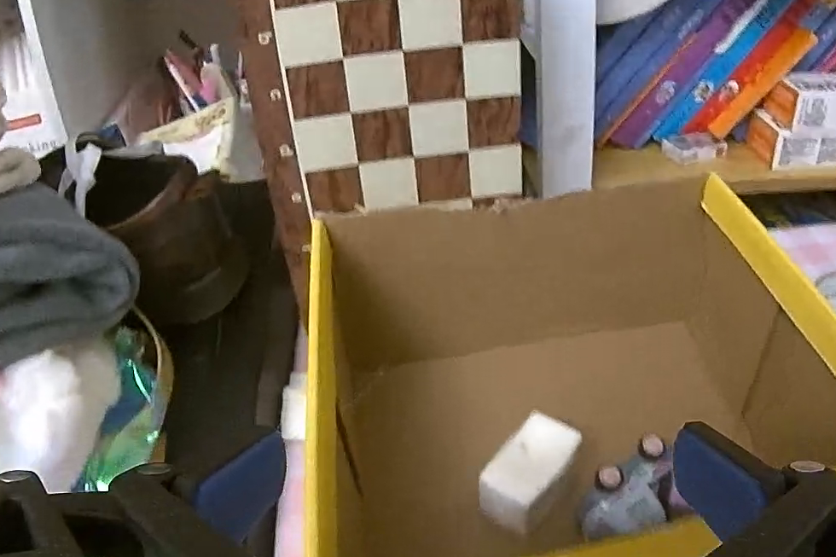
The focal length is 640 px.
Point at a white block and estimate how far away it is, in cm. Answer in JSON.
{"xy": [520, 478], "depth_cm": 29.0}
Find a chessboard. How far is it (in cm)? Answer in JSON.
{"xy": [383, 5], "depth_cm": 29.1}
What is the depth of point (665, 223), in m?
0.38
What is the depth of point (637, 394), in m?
0.38
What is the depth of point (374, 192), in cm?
35.3
